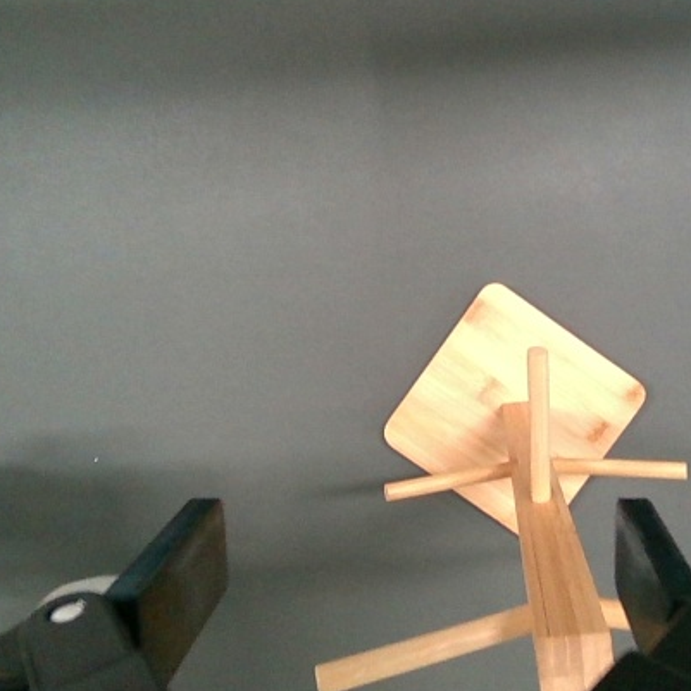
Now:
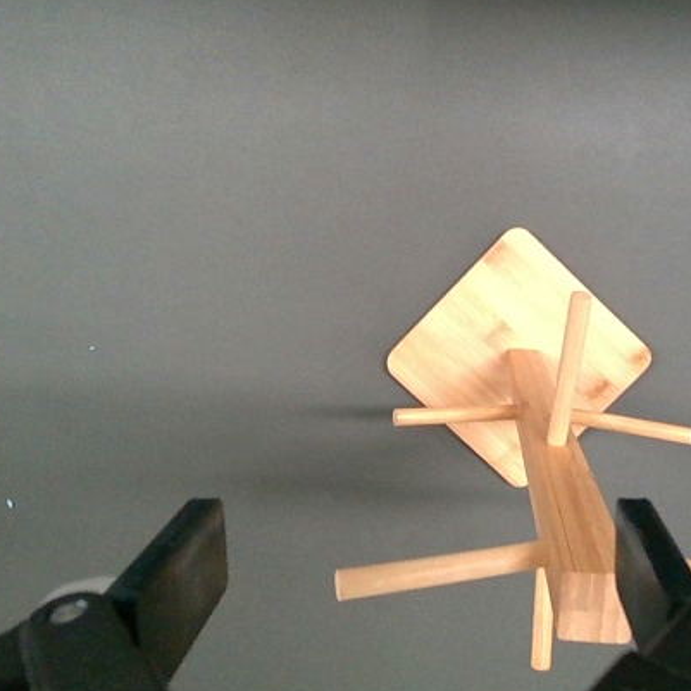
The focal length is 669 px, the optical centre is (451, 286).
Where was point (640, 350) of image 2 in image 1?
[633, 387]
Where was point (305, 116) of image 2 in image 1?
[274, 206]
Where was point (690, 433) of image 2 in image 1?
[683, 467]
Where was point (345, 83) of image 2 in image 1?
[307, 169]
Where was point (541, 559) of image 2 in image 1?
[523, 625]
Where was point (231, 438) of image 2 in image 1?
[242, 531]
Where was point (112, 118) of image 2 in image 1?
[91, 234]
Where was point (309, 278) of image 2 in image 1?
[298, 361]
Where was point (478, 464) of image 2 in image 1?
[490, 523]
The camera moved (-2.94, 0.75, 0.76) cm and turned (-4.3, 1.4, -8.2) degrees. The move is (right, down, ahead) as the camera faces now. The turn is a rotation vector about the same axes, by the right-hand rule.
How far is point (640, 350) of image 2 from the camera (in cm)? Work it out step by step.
Same point in image 1: (633, 387)
Lens distortion: small
Without the rotation = (633, 387) rotated by (4.3, -1.4, 8.2) degrees = (602, 359)
Shift in x = 602 - 640 = -38 px
Pixels from centre = 602 - 451 = 151 px
Depth = (focal length × move right - pixels from centre × move ahead) / shift = (669 × (-2.94) - 151 × 0.76) / (-38) = (-1966.86 - 114.76) / (-38) = -2081.62 / (-38) = 54.8 cm
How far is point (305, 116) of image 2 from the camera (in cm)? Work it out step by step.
Same point in image 1: (274, 206)
Lens distortion: small
Without the rotation = (274, 206) rotated by (4.3, -1.4, 8.2) degrees = (271, 128)
Shift in x = 271 - 305 = -34 px
Pixels from centre = 271 - 451 = -180 px
Depth = (focal length × move right - pixels from centre × move ahead) / shift = (669 × (-2.94) - (-180) × 0.76) / (-34) = (-1966.86 - (-136.8)) / (-34) = -1830.06 / (-34) = 53.8 cm
